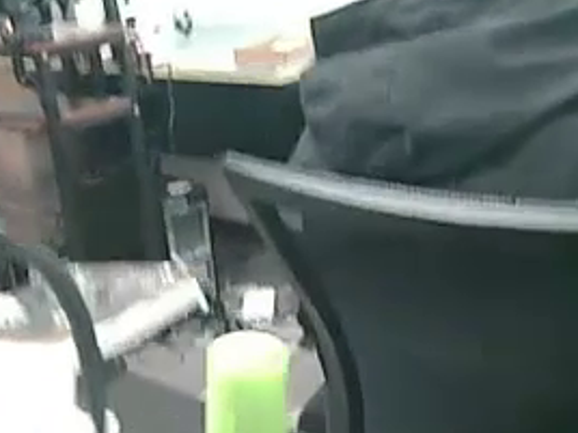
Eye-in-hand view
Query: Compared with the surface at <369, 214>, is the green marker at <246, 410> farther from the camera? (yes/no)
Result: no
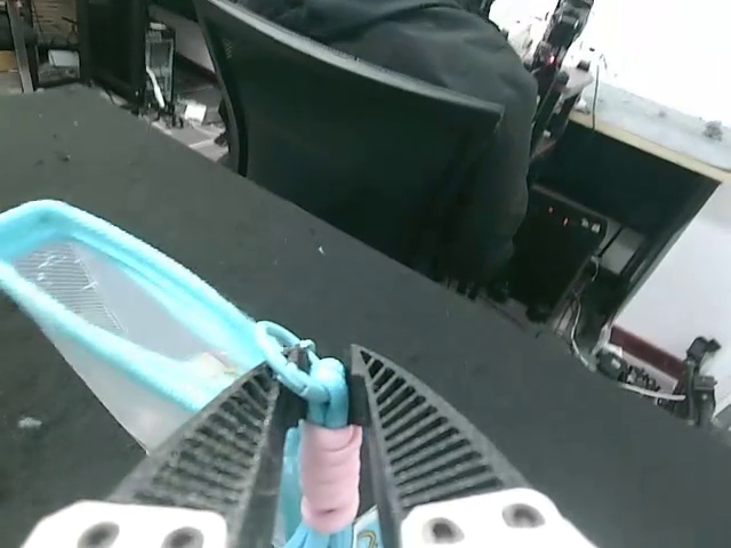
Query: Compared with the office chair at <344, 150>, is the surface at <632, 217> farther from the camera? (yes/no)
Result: yes
